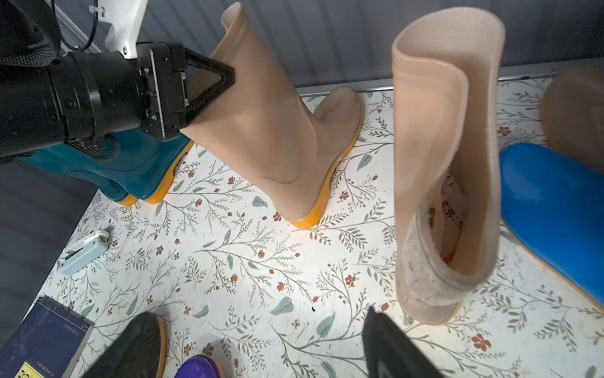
Checking: how far is the spot at pixel 251,117 from my camera right now, in mm?
Answer:
around 303 mm
By what amount is the spot at pixel 303,62 deeper than the spot at pixel 319,295, in mm?
Answer:
around 156 mm
Given 400 mm, is the spot at pixel 35,332 nearer the camera than that? Yes or no?
Answer:
no
Please tell me the depth of the spot at pixel 299,102 as seen from the camera. In mm, please.
Answer:
around 378 mm
What's the distance to the spot at pixel 309,138 from the camera position, in mm?
Answer:
around 403 mm
How far are the spot at pixel 174,23 and the spot at pixel 319,295 from each other, in mm?
Answer:
around 534 mm
Now find how far the spot at pixel 299,102 is from the spot at pixel 35,332. In mm, please.
Answer:
around 622 mm
Could you estimate how far the spot at pixel 174,23 is from the camera, in mm?
Answer:
around 556 mm
